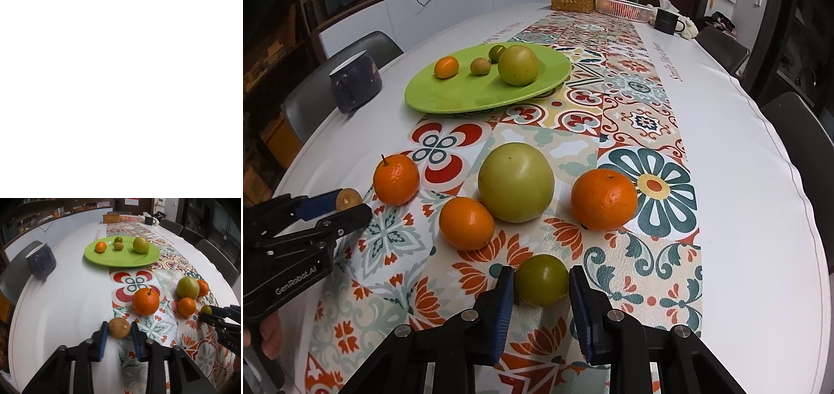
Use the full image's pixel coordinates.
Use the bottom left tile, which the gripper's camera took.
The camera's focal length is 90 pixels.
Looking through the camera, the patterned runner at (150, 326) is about 12.7 centimeters away.
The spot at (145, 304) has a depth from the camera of 11.4 centimeters.
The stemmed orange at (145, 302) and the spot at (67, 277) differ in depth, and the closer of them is the stemmed orange at (145, 302).
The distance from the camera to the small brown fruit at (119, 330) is 10.1 centimeters.
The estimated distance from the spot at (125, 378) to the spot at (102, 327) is 7.4 centimeters.
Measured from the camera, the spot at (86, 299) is 15.4 centimeters away.
